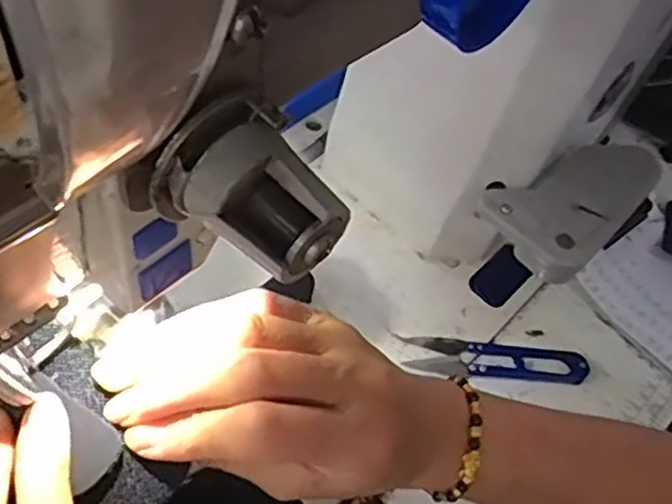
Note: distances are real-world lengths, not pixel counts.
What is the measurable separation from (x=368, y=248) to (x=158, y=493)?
27.9 cm

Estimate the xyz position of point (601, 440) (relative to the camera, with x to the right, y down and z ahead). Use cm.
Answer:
(13.2, 9.4, 35.4)

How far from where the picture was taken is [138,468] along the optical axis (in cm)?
23.2

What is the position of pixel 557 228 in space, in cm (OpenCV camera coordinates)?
(12.5, -1.3, 40.0)

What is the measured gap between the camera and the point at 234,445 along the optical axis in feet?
0.704

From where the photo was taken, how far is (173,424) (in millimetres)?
226

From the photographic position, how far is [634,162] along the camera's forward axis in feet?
1.401

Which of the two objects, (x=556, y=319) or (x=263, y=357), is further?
(x=556, y=319)

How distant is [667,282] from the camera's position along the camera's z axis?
0.481 m

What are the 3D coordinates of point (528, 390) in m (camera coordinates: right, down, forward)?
(0.119, 0.086, 0.445)

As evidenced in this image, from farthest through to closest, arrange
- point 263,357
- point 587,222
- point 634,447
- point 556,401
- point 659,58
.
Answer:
1. point 659,58
2. point 556,401
3. point 587,222
4. point 634,447
5. point 263,357

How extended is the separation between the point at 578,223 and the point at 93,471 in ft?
0.936

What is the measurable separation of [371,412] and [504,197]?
0.208 m

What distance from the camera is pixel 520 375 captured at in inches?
17.55

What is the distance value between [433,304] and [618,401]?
0.129 m

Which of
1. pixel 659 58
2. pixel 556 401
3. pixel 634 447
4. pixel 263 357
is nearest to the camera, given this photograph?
pixel 263 357

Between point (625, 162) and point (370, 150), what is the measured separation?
158mm

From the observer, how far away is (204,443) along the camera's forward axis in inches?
8.60

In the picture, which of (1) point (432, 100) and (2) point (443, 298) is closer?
(1) point (432, 100)

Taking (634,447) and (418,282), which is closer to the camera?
(634,447)

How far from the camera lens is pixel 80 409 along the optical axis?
235 mm

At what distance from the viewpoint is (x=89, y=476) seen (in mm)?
225

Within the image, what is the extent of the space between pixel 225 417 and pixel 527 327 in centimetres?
30.1
